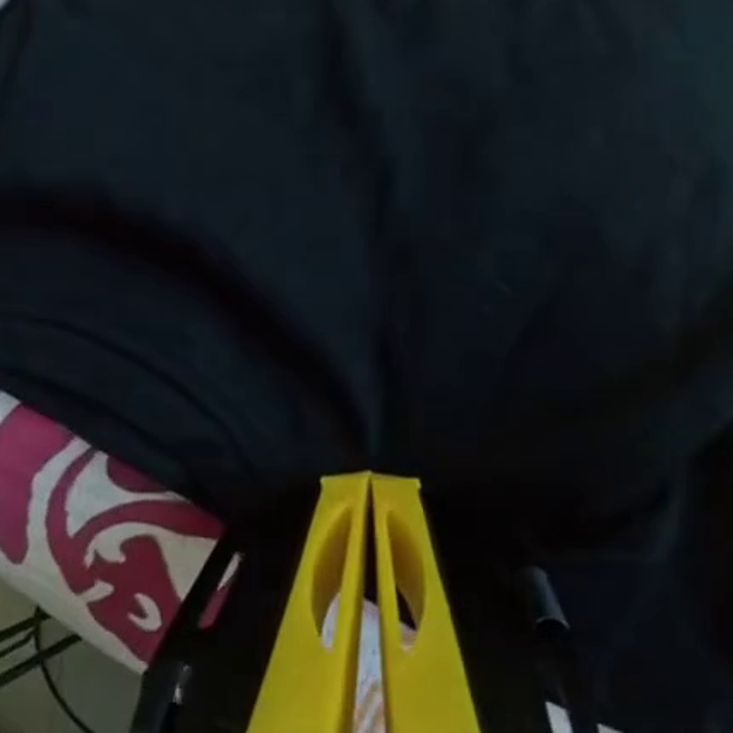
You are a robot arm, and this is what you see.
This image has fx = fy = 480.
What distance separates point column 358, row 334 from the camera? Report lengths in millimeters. roughly 176 mm
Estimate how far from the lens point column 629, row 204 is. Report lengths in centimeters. roughly 16.9 cm
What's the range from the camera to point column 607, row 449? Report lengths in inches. roughly 6.0 in
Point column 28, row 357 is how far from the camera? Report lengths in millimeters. roughly 188 mm
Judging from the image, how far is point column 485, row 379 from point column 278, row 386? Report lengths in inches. roughly 2.9 in
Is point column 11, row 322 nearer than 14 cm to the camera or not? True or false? false
